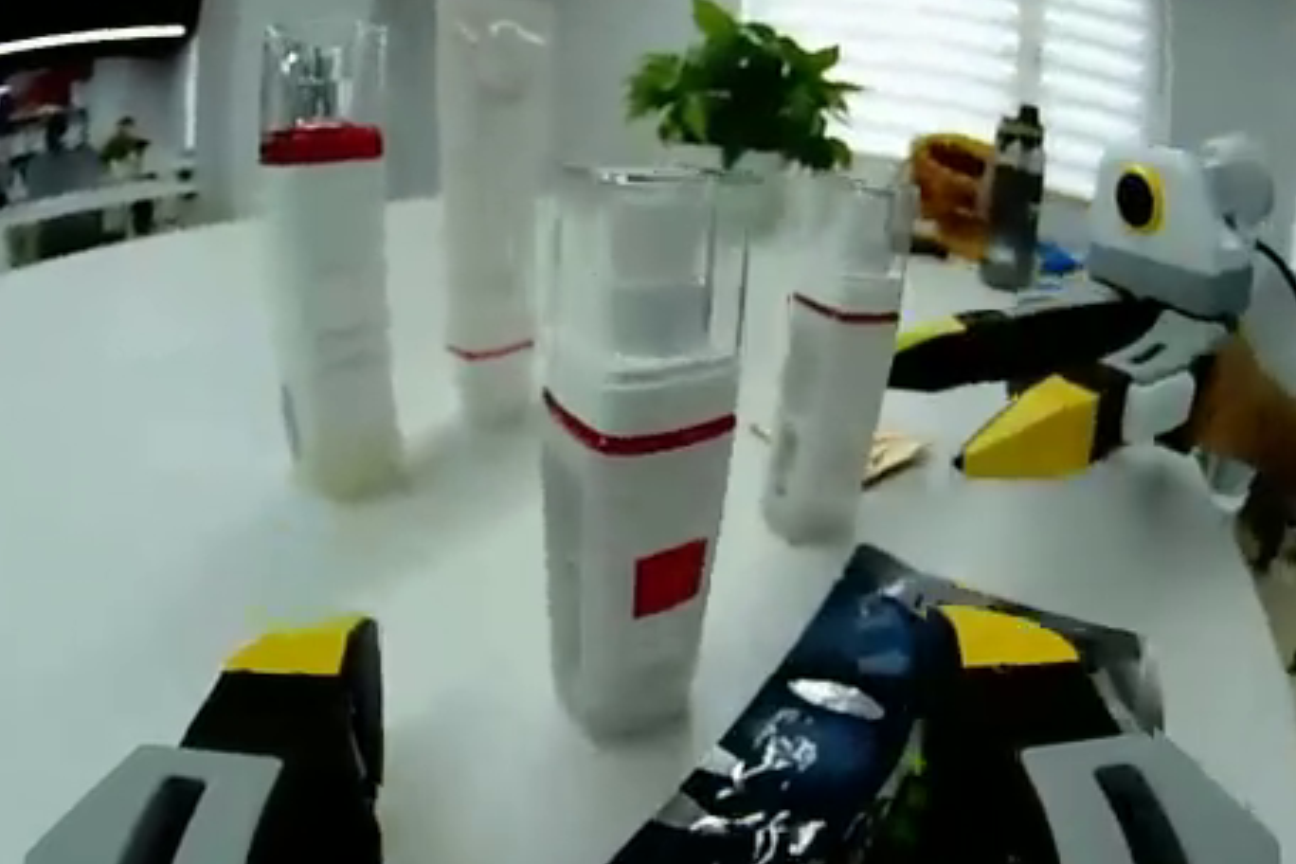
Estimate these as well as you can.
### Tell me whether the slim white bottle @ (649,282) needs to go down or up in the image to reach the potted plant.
up

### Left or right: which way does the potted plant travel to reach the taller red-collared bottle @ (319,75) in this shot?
left

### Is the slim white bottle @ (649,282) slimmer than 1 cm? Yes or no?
no

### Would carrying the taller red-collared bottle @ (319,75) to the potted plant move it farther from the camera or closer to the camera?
farther

